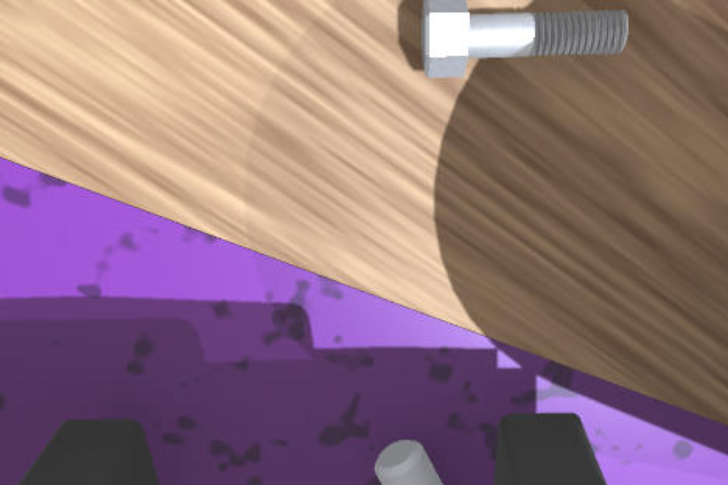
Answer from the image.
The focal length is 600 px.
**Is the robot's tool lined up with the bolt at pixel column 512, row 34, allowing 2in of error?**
No

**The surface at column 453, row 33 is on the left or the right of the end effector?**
Right

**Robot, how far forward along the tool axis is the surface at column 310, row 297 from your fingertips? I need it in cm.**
Roughly 1.1cm

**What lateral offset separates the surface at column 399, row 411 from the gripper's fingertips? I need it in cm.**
Right: 1.1cm

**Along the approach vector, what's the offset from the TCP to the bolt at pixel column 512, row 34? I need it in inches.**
Roughly 0.4in

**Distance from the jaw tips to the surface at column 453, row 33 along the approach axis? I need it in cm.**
Roughly 1.0cm

